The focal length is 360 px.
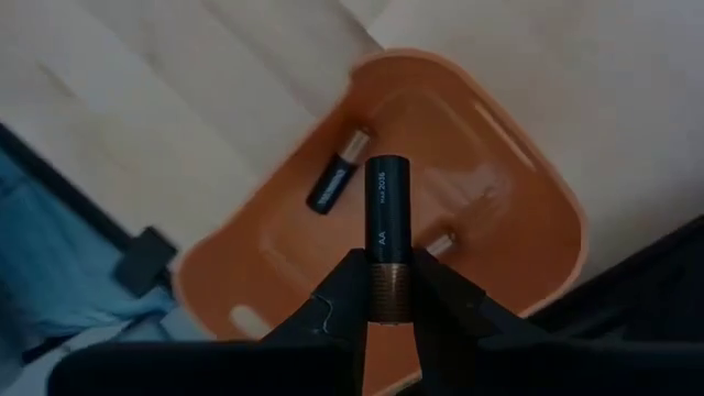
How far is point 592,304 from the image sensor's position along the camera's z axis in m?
0.166

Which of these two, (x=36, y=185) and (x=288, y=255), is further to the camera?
(x=36, y=185)

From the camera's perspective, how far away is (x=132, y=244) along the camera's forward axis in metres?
0.231

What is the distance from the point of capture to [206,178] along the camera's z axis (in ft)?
0.684

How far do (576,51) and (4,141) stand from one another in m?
0.335

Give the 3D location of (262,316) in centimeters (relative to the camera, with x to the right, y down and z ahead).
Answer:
(-4.9, 6.0, 18.7)

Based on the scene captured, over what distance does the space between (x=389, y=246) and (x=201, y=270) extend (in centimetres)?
10.9

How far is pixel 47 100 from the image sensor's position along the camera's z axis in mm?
214

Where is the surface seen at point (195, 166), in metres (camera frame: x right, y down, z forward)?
(-0.093, -0.020, 0.207)

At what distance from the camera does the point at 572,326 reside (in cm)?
16.8

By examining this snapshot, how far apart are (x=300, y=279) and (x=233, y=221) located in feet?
0.194

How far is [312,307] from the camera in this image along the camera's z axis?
6.7 centimetres

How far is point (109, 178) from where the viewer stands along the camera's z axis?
226mm

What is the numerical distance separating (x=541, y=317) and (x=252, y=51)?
194 millimetres

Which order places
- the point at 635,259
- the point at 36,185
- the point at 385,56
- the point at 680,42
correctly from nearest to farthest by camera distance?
the point at 385,56
the point at 680,42
the point at 635,259
the point at 36,185

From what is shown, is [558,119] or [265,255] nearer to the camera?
[558,119]

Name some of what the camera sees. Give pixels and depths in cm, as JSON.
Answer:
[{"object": "orange tray", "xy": [517, 221], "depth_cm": 16.6}, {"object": "black AA battery", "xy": [385, 209], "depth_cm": 9.9}]

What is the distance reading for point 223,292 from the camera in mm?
175
